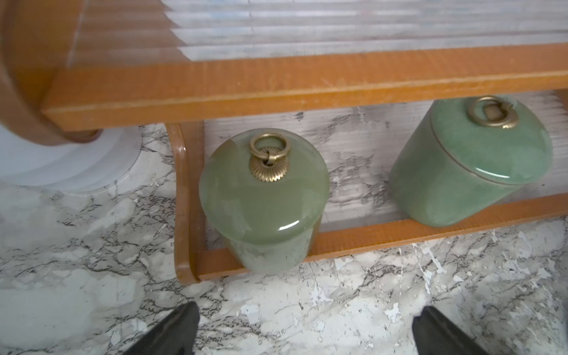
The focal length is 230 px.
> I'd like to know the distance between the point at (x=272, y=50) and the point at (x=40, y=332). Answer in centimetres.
approx. 26.5 cm
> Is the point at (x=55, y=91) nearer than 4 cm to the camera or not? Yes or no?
no
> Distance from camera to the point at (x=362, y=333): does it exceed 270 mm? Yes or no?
no
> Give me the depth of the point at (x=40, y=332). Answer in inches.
approx. 7.7 in
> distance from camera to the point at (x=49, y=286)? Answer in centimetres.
approx. 20.7 cm
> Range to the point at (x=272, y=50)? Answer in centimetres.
approx. 9.4 cm
